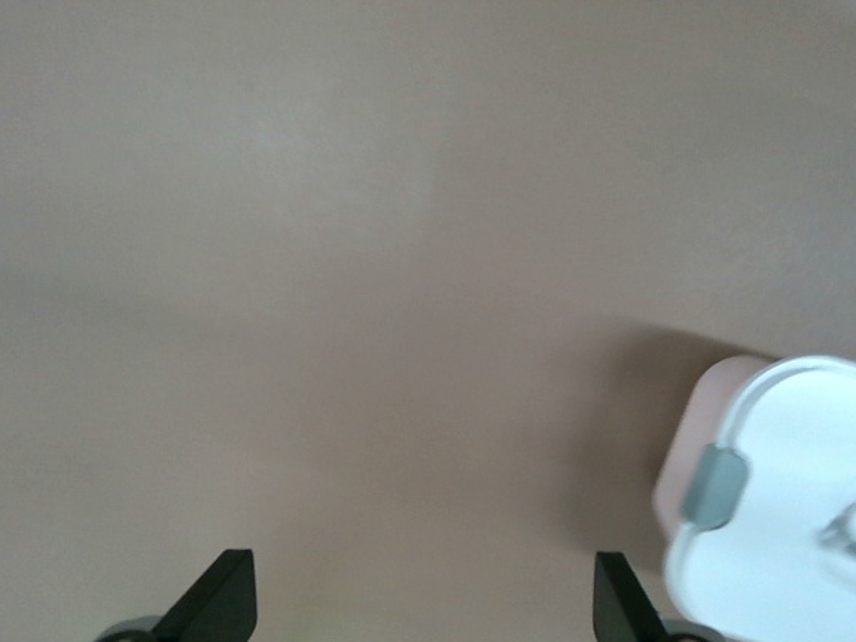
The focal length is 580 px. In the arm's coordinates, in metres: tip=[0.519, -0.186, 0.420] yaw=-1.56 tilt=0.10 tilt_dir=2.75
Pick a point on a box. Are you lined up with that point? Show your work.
Box: pixel (813, 505)
Where the gripper would land: (466, 350)
Gap right in the picture ~ 0.271 m
Gap up in the picture ~ -0.102 m
Picture right, in the arm's axes = (cos(yaw), sin(yaw)) = (cos(-1.56), sin(-1.56)) = (0.011, -1.000)
Picture up, in the arm's axes = (-sin(yaw), cos(yaw)) = (1.000, 0.011)
Move = gap right * picture right + gap up * picture up = 0.271 * (0.011, -1.000) + (-0.102) * (1.000, 0.011) = (-0.099, -0.272) m
Goal = tip + move = (0.519, -0.186) + (-0.099, -0.272) = (0.420, -0.458) m
Distance to move = sqrt((-0.099)**2 + (-0.272)**2) = 0.289 m
Lined up (within 0.02 m)? 0.289 >= 0.02, so no
